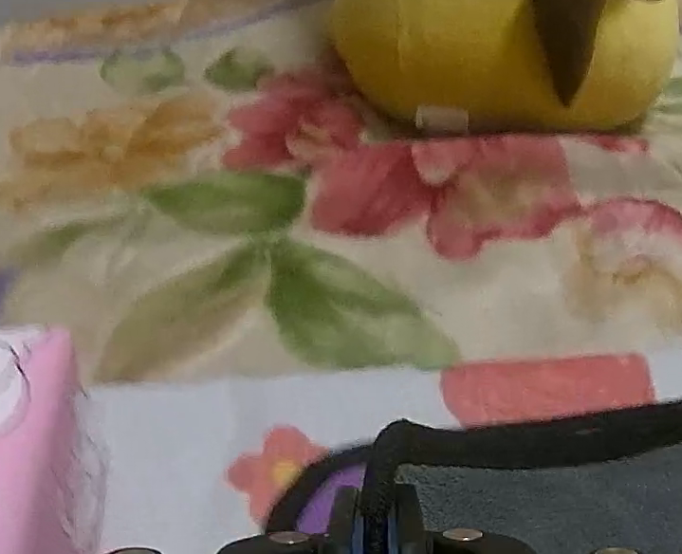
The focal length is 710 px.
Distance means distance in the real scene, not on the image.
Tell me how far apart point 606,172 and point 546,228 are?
73mm

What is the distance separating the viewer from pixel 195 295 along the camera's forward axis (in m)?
0.30

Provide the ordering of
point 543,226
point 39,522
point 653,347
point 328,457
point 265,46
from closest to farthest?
point 39,522 < point 328,457 < point 653,347 < point 543,226 < point 265,46

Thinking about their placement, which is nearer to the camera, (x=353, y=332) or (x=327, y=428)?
(x=327, y=428)

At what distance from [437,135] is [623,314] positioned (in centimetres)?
17.6

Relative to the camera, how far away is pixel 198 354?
27.2cm

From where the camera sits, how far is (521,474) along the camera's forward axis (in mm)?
180

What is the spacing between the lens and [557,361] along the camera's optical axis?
235 mm

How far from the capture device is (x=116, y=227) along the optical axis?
0.35 metres

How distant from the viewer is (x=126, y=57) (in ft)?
1.77

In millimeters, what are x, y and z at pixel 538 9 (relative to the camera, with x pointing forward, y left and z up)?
(341, -101, 142)

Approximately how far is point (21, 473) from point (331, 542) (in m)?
0.07

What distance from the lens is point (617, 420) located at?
19.7 cm

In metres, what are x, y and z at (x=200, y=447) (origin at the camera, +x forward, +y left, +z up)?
(0.209, 0.043, -0.052)

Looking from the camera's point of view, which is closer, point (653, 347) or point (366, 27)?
point (653, 347)

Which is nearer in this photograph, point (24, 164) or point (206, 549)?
point (206, 549)

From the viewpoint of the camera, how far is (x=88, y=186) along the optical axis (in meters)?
0.38

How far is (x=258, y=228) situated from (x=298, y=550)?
251 mm

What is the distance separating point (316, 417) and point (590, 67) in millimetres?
269

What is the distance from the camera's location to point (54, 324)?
29.2 centimetres

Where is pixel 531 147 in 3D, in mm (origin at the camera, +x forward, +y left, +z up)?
(384, -106, 74)

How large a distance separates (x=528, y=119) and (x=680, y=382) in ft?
0.71

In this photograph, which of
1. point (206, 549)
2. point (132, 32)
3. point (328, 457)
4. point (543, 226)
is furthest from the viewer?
point (132, 32)
